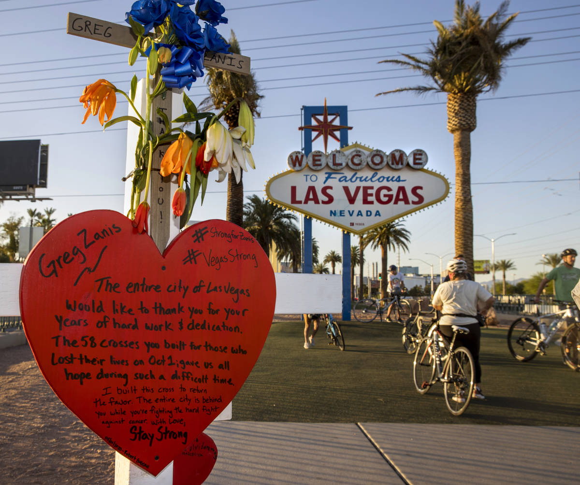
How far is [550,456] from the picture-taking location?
11.8 ft

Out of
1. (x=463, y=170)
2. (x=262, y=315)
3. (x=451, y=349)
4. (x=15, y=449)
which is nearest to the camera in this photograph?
(x=262, y=315)

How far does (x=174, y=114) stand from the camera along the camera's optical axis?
1662 millimetres

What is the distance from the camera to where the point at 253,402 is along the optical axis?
5.23 metres

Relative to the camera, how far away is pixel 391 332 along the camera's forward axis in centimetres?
1242

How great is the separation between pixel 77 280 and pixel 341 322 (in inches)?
545

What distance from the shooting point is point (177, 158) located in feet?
4.71

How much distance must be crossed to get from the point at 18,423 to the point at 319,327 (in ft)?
31.9

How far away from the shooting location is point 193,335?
135 centimetres

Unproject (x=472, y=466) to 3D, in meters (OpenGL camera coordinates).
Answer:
(1.31, -1.61, -3.36)

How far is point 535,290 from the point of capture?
61750mm

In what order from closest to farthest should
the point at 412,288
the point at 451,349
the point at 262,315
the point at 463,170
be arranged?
the point at 262,315, the point at 451,349, the point at 463,170, the point at 412,288

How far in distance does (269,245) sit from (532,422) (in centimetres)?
2598

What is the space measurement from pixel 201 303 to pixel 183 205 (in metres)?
0.31

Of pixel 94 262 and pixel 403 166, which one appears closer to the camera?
pixel 94 262

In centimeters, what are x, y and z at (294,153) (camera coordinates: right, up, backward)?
(12, 261, -1370)

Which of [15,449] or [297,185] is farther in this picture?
[297,185]

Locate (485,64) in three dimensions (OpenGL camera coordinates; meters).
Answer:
(7.01, 6.37, -16.70)

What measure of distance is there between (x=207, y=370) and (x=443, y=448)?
121 inches

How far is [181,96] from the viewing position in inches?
67.2

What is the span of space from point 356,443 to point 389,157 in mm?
11071

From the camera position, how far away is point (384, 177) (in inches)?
547

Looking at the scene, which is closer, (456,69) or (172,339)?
(172,339)
